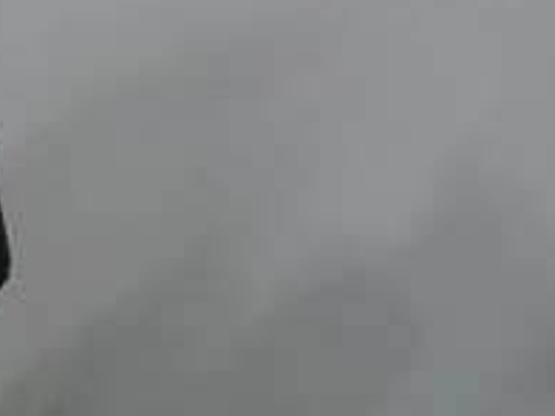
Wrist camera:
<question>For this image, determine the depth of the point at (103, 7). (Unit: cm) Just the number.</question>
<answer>16.1</answer>
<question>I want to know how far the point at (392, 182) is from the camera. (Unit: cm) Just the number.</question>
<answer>14.2</answer>
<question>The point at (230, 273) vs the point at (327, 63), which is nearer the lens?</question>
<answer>point at (230, 273)</answer>
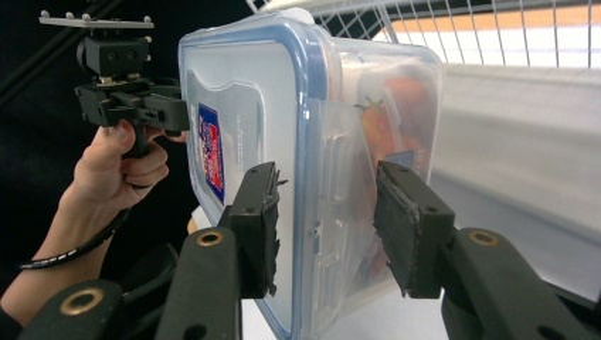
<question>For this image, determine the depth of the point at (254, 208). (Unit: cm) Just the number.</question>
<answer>7.6</answer>
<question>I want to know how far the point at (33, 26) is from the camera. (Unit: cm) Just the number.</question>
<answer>88.0</answer>
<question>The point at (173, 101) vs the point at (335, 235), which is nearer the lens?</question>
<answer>point at (335, 235)</answer>
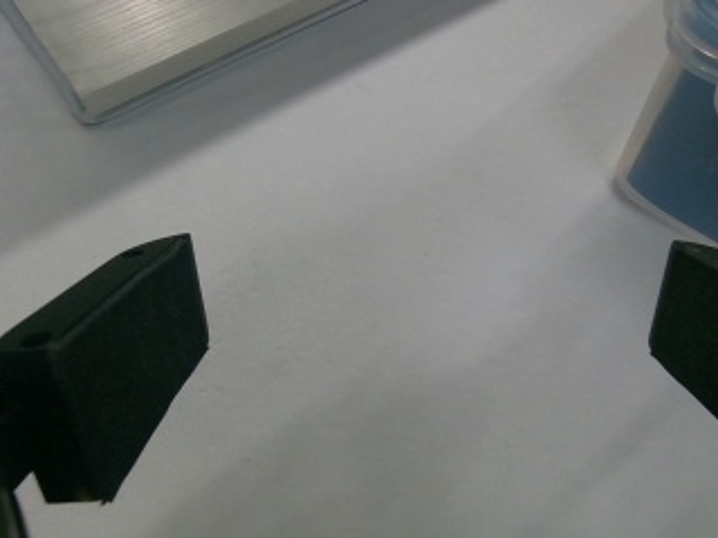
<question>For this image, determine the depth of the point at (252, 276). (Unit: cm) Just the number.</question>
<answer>15.9</answer>
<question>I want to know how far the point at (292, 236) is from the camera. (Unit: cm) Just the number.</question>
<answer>16.7</answer>
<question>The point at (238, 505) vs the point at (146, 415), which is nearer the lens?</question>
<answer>point at (146, 415)</answer>
